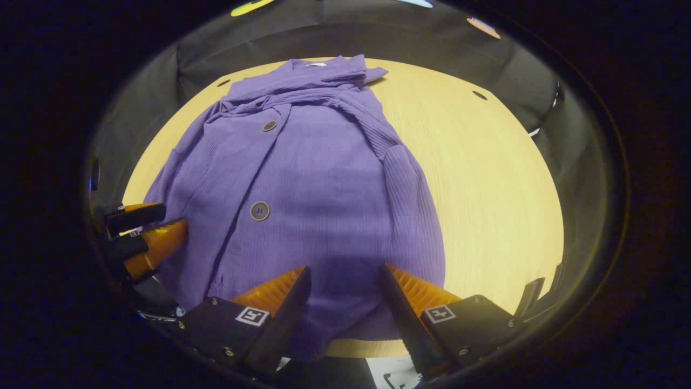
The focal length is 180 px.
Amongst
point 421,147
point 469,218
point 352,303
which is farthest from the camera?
point 421,147

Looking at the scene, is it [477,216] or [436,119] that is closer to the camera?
[477,216]

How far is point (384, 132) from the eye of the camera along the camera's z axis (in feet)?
0.530

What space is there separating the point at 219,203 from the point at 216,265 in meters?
0.067

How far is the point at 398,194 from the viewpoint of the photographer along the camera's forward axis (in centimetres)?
13.9

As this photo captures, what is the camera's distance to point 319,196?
0.485 ft

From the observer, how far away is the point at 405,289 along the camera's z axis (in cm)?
9.5

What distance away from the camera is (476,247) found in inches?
5.36

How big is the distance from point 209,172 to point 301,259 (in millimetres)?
156

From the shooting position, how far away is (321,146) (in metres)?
0.173

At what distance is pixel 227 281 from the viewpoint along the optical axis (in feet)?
0.387

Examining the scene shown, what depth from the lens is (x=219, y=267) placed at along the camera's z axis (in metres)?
0.124

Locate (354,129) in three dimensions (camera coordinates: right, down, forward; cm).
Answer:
(1.5, -10.4, 18.2)

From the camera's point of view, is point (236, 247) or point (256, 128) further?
point (256, 128)

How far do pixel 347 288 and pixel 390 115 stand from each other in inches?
9.53

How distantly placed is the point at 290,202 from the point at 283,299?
0.089 meters

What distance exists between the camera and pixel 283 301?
0.277 ft

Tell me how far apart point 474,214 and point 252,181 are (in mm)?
229

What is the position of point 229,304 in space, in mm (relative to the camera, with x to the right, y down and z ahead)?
(-57, 54, 65)

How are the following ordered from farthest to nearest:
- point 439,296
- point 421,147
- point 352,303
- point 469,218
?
point 421,147
point 469,218
point 352,303
point 439,296

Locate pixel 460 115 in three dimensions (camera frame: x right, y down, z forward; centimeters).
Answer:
(21.3, -19.2, 21.9)

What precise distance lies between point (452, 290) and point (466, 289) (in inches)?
0.71

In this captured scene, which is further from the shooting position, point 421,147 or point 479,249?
point 421,147
